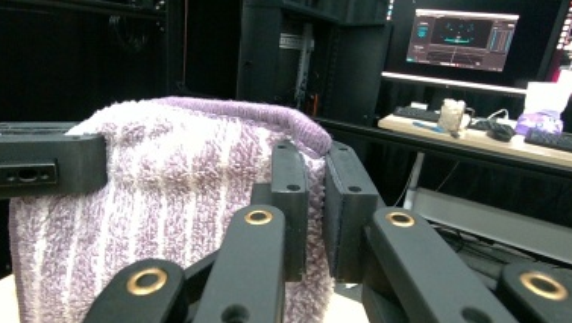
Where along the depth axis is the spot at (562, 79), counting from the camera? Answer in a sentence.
The z-distance from the camera to the spot at (562, 79) is 1237 millimeters.
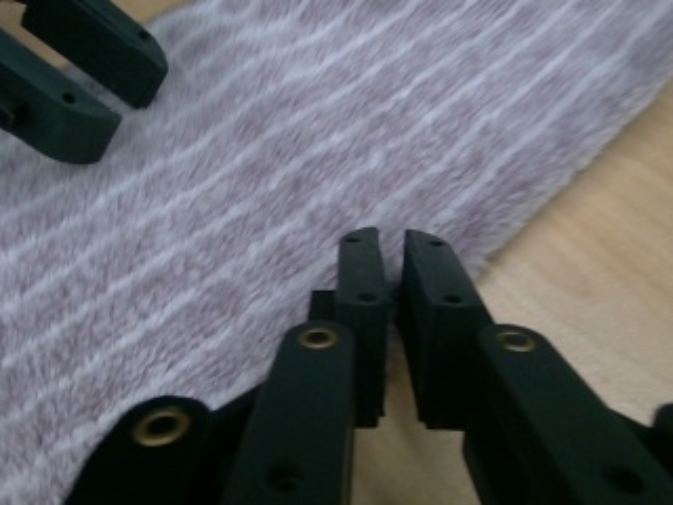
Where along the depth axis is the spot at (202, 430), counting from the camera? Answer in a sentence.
The z-distance from the camera to the spot at (202, 430) is 55 millimeters.
